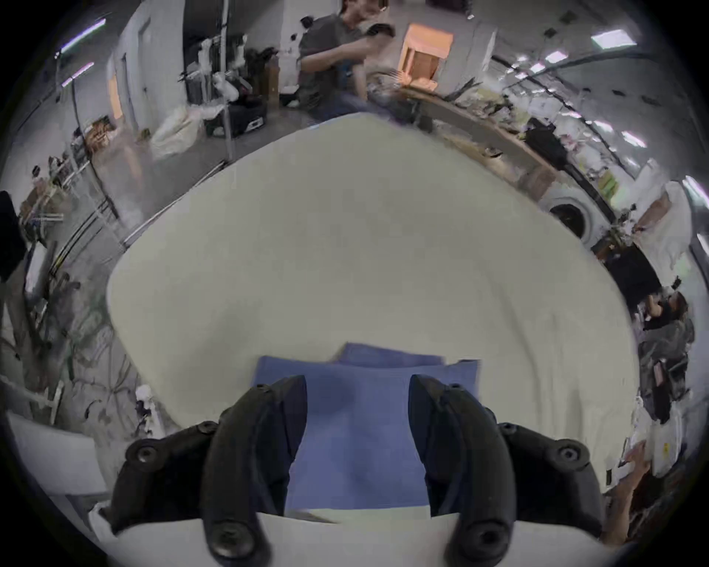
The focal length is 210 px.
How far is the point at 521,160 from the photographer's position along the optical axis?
0.76 metres

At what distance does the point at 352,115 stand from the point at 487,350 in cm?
89.4

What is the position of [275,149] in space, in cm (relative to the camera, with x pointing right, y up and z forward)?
(-18.8, 31.9, 40.9)

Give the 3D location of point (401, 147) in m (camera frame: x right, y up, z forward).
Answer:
(0.140, 0.412, 0.540)

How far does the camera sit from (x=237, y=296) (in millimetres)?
229

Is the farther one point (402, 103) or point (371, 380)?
point (402, 103)

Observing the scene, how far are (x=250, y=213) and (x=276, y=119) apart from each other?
2.55 metres

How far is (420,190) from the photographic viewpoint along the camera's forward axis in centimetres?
41.3

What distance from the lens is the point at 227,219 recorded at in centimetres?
28.1

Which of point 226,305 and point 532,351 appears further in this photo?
point 532,351

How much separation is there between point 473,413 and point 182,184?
2.06m

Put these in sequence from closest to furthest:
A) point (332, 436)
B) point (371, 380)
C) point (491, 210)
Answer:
point (332, 436), point (371, 380), point (491, 210)

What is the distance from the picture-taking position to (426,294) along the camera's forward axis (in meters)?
0.28

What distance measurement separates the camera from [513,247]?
15.49 inches

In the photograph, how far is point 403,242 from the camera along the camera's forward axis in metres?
0.32

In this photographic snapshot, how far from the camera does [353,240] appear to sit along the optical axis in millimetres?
302

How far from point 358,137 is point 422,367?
1.991 feet

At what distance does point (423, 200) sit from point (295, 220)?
0.847 ft

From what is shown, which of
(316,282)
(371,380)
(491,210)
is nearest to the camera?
(371,380)

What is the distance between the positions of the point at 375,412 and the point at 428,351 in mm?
97

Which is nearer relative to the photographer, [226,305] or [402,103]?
[226,305]

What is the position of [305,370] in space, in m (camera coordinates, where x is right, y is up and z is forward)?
(-0.051, -0.087, 0.199)

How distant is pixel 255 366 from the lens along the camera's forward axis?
0.645 feet
